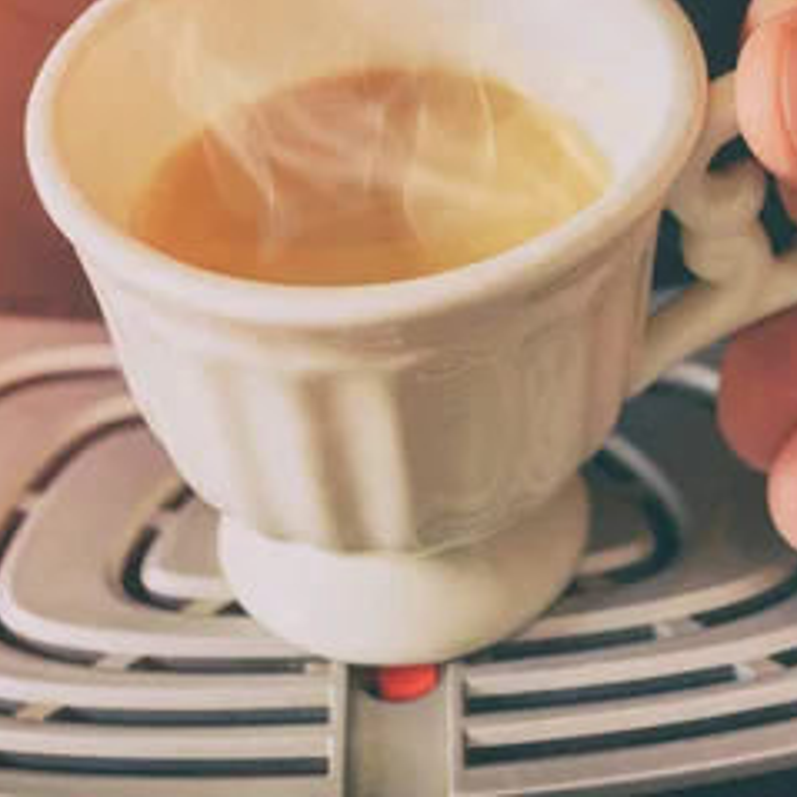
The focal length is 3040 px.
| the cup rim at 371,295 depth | 28.2 cm |
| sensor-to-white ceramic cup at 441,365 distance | 29.2 cm |
